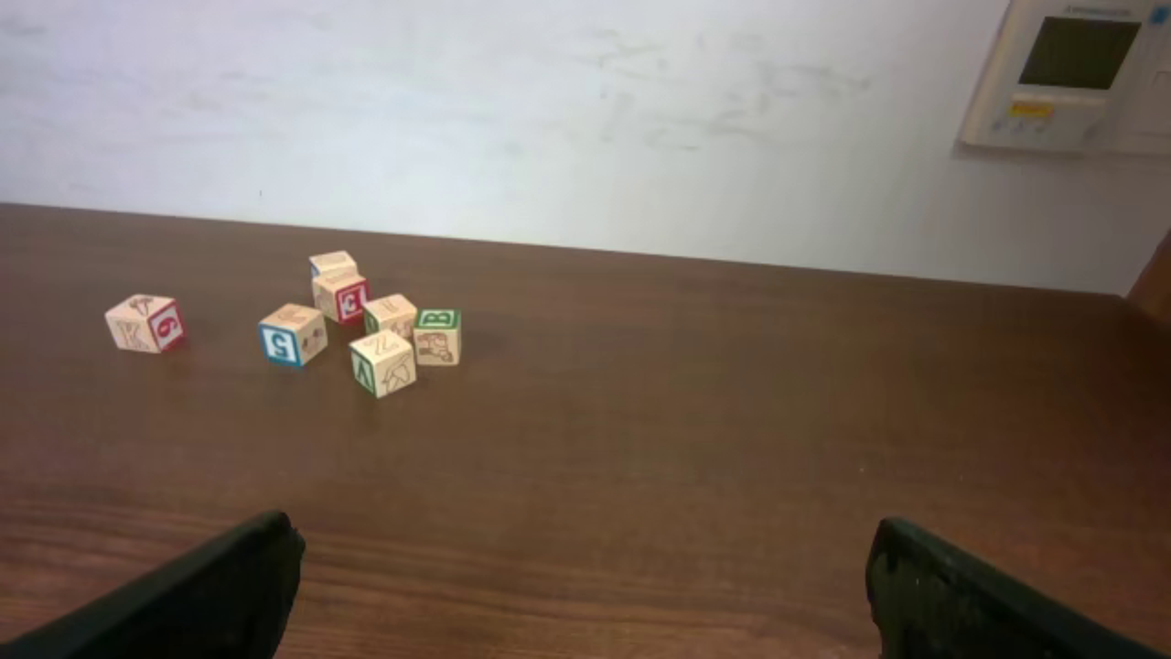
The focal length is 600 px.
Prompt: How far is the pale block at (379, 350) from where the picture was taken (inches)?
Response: 15.1 inches

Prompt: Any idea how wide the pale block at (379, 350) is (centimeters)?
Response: 4.1 centimeters

